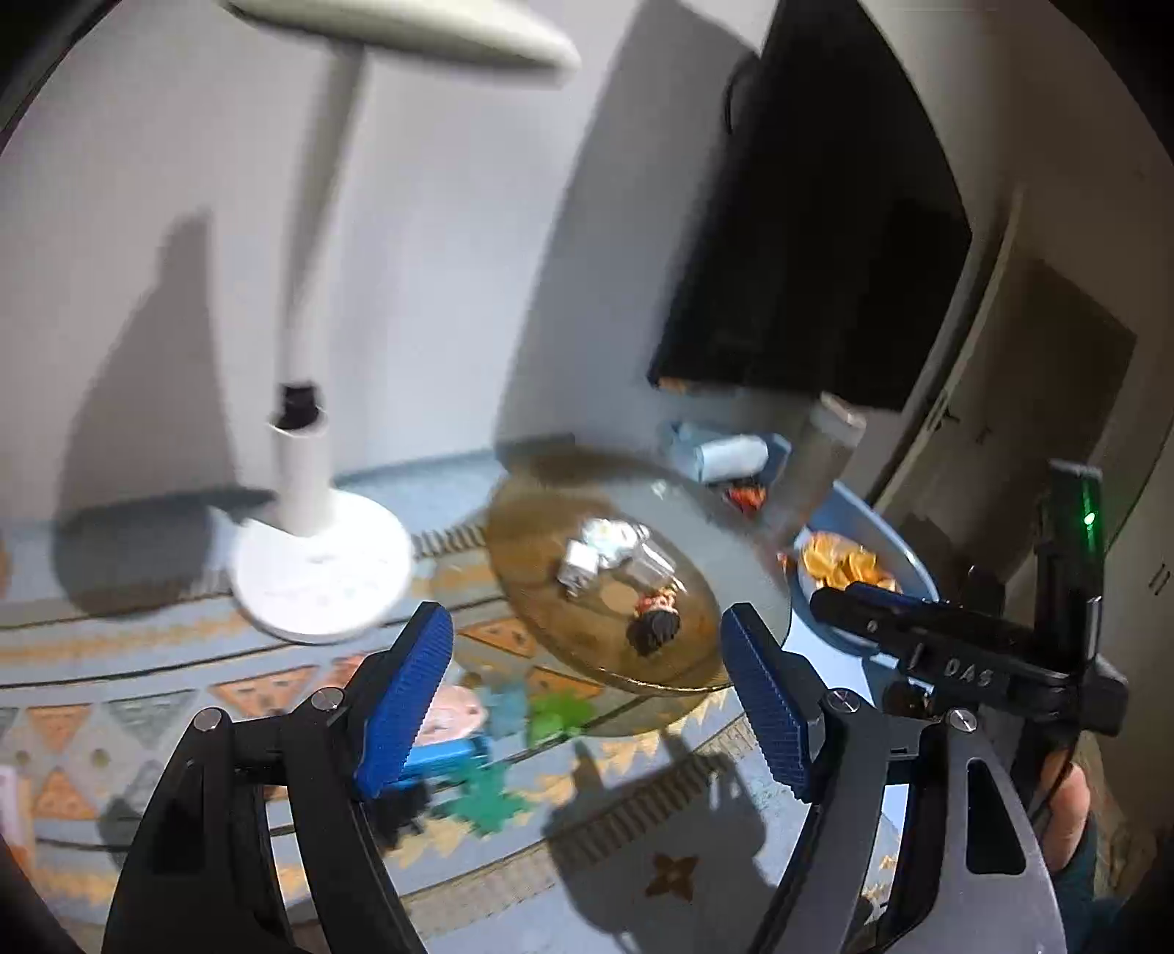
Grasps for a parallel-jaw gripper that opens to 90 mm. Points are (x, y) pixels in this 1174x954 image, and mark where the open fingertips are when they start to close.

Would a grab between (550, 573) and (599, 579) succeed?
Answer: Yes

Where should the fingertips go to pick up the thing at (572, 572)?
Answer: [[547, 568], [600, 579]]

